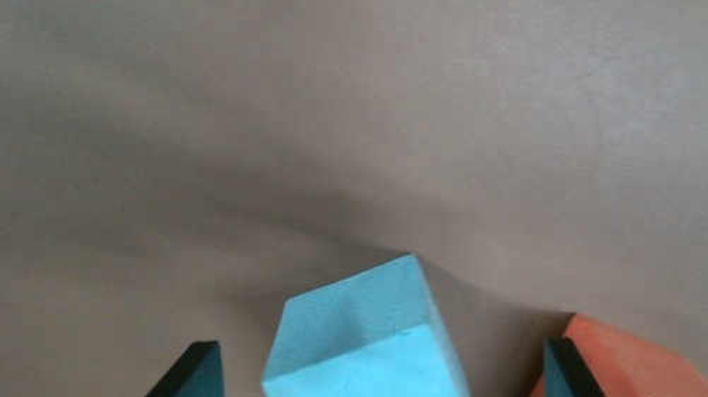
If the gripper kept going straight, would its path pass the tilted light blue block at (373, 384) more than 4.7 centimetres away? No.
What's the sideways direction that gets the gripper clear of the orange block at (630, 387)? left
Which way in the image should the gripper move, vertically, to back off from the orange block at (630, 387)? Reply with up or down. up
